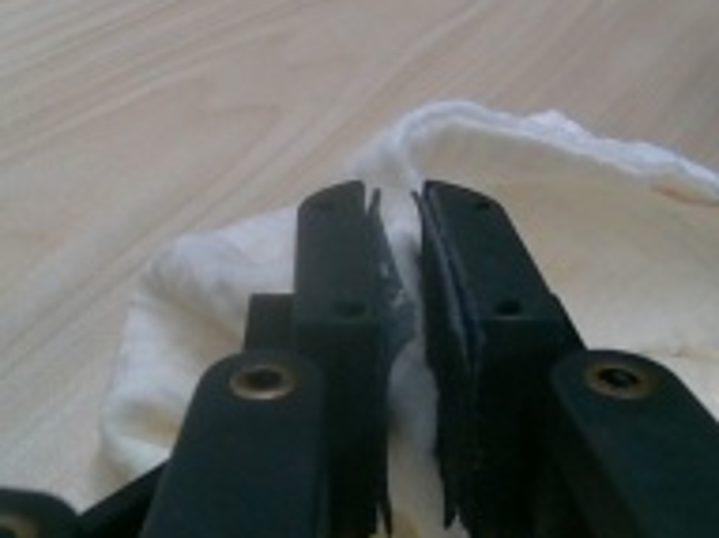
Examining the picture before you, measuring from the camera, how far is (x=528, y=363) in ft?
0.26

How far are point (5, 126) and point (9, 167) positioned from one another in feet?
0.05

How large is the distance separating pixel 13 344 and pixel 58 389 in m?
0.01

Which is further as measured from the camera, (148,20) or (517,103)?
(517,103)

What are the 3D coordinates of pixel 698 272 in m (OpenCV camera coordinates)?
(0.086, 0.001, 0.215)

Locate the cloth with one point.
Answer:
(626,242)

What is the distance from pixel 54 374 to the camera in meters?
0.17

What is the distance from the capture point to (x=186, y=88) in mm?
237

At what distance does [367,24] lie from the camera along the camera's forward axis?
282 millimetres

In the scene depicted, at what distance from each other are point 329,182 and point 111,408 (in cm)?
9.7

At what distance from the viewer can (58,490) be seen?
0.16 m

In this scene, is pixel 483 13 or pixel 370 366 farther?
pixel 483 13

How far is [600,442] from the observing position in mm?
65

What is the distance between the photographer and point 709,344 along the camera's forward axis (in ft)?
0.70

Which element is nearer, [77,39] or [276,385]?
[276,385]

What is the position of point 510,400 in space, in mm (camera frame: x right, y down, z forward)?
(14, 12, 79)

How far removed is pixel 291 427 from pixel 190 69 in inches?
7.68

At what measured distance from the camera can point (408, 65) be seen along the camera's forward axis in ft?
0.90
